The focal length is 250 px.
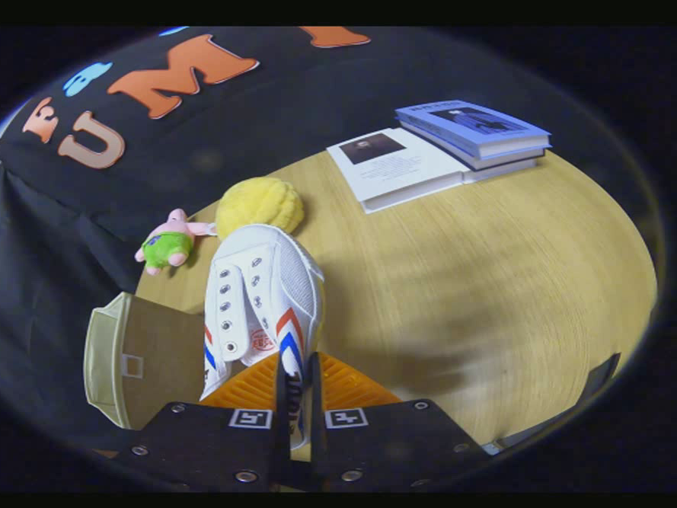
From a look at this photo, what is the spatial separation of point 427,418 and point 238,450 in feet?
0.194

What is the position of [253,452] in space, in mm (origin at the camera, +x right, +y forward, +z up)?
(-20, 43, -60)

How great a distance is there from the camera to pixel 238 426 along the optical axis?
5.3 centimetres

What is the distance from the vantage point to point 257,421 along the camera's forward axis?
5.8cm

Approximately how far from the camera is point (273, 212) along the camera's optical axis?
1.132 feet

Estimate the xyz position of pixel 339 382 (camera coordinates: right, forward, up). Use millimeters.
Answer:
(2, 98, -65)

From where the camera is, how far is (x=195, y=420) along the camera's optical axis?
0.169 ft

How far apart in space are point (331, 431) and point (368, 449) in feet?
0.046

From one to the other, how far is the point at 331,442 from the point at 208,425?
3.8 cm

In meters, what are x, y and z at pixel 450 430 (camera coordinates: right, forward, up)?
(0.038, 0.052, -0.060)

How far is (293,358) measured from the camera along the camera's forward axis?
112 millimetres

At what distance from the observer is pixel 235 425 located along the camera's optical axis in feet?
0.176

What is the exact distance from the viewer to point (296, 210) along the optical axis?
367 millimetres

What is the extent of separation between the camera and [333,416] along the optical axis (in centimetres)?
6.4

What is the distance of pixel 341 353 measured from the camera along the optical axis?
0.259 meters
